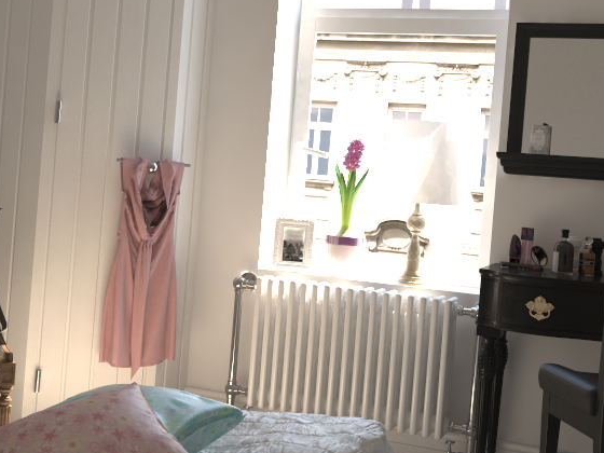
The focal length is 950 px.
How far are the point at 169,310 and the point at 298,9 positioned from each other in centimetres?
142

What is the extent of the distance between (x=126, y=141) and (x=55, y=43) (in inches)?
18.2

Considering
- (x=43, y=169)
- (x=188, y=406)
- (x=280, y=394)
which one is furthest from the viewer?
(x=280, y=394)

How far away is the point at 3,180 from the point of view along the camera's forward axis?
11.9ft

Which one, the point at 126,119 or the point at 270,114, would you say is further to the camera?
the point at 270,114

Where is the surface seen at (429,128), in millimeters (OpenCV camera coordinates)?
(494, -379, 3684)

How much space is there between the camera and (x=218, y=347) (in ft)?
13.3

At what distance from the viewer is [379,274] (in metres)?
4.08

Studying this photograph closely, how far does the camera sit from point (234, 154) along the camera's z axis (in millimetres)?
4013

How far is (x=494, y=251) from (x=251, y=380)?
108 cm

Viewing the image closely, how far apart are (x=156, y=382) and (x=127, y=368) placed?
141 mm

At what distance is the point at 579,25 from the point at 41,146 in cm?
206

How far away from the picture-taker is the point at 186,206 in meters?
3.95

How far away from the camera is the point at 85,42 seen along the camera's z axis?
3.62 m

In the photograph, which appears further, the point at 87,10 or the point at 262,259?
the point at 262,259

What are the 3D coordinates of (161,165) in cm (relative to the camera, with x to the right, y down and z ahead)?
(-56, -24, 374)

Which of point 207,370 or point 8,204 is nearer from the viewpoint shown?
point 8,204

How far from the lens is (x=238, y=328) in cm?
391

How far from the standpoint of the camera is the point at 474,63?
391 centimetres

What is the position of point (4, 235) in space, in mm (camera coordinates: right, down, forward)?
(-1145, 35, 3644)

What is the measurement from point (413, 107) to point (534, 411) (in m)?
1.31

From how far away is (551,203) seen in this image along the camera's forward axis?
11.7ft

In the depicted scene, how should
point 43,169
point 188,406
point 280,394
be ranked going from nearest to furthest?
point 188,406
point 43,169
point 280,394
